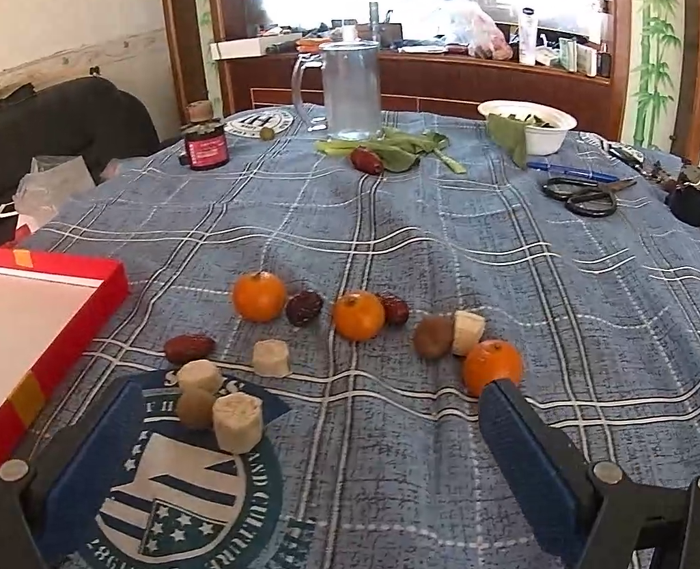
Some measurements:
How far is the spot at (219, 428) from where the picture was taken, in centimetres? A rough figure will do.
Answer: 19 cm
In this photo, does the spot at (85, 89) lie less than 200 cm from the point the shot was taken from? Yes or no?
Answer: yes
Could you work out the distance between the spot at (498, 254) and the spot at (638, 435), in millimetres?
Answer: 193 mm
